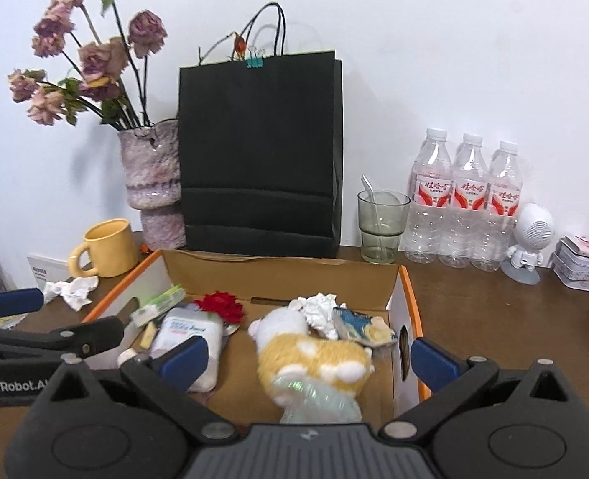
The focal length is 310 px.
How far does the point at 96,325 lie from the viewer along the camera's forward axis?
5.64 inches

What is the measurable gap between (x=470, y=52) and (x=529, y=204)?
0.280 metres

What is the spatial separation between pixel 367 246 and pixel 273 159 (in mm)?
209

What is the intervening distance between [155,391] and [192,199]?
46.1 cm

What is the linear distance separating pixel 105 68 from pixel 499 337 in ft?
2.165

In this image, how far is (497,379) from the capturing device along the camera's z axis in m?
0.071

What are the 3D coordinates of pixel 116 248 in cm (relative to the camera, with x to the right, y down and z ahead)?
(-31.1, 1.0, 47.8)

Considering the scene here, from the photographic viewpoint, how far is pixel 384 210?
459mm

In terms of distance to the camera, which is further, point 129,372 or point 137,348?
point 137,348

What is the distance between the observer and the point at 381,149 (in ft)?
1.640

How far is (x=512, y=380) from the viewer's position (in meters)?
0.067

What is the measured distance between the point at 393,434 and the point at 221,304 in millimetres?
304

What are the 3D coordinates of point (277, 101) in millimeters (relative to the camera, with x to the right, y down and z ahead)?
(-25, -191, 402)

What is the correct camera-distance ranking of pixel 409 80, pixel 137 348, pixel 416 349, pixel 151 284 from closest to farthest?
pixel 416 349 → pixel 137 348 → pixel 151 284 → pixel 409 80

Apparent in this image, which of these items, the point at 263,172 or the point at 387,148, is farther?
the point at 387,148

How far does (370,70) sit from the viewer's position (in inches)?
17.55

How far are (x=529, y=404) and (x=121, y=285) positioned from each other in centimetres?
38.6

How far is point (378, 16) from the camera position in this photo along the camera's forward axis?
1.310 feet

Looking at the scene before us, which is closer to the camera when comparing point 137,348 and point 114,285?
point 137,348

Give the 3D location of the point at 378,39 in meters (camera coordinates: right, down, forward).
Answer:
(0.130, -0.330, 0.418)

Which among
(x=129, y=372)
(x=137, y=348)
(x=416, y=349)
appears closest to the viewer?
(x=129, y=372)

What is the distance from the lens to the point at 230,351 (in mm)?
333

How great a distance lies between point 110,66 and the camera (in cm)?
34.4
